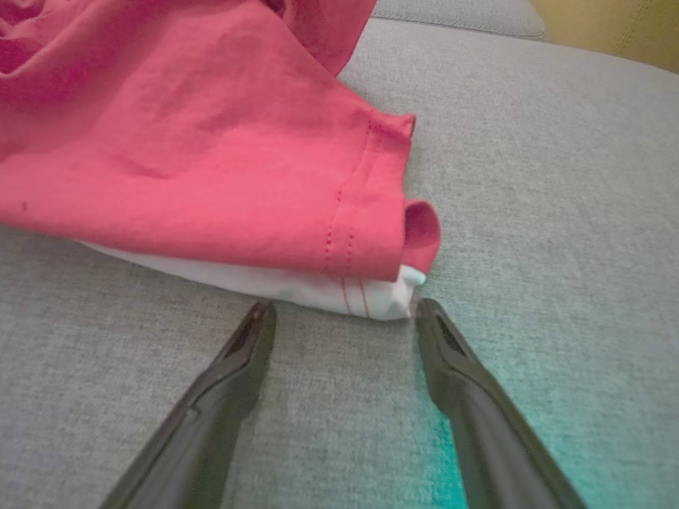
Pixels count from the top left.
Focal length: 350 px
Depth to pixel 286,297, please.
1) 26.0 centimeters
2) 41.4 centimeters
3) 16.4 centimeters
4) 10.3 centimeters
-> 4) 10.3 centimeters
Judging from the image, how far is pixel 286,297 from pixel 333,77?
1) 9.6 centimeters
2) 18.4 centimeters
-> 1) 9.6 centimeters
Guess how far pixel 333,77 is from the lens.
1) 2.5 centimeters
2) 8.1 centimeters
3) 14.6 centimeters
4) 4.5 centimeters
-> 3) 14.6 centimeters
